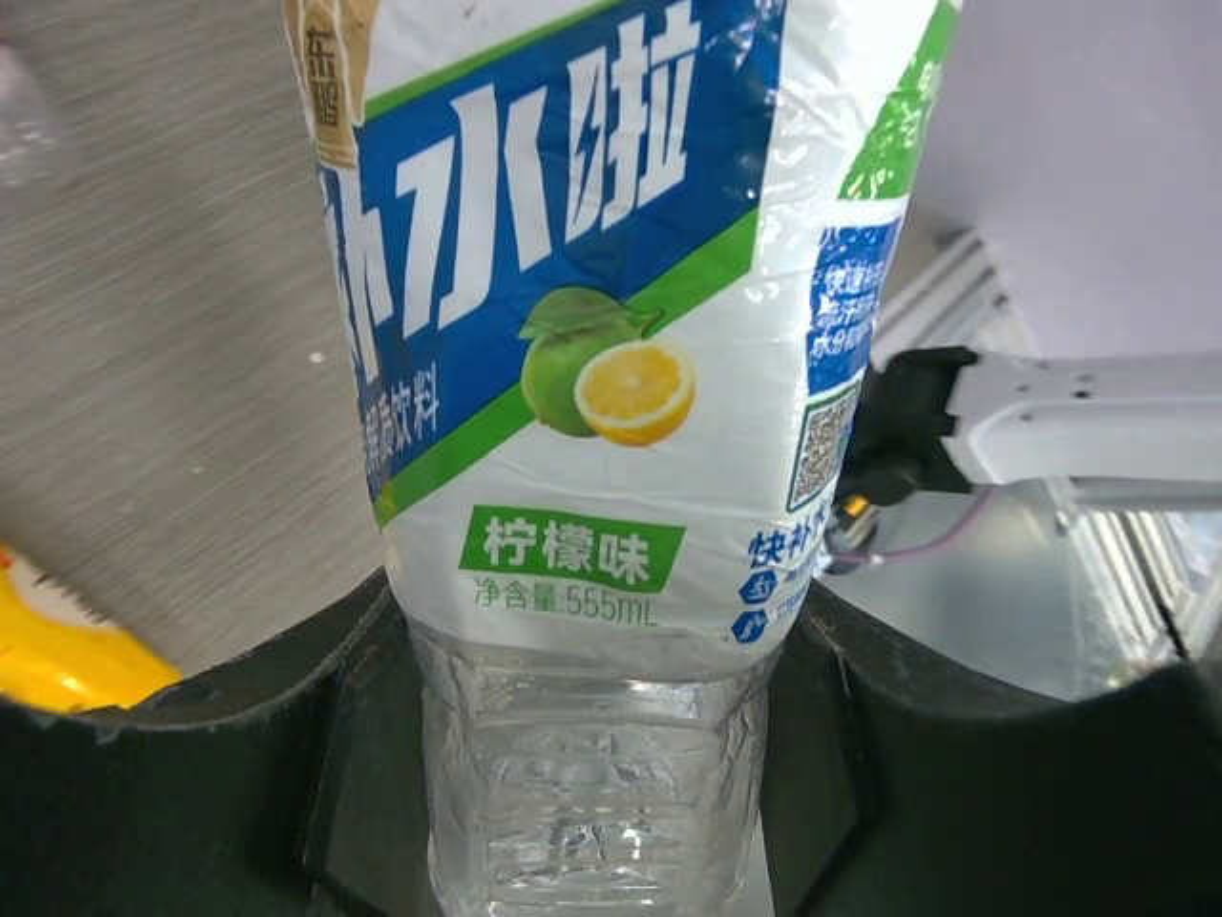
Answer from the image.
* **foreground pick, the blue-white label at 854,253 vs the yellow bottle:** The blue-white label
* **estimated 3D distance, the blue-white label at 854,253 to the yellow bottle at 69,660:** 0.333 m
* **the blue-white label at 854,253 length estimate:** 0.015 m
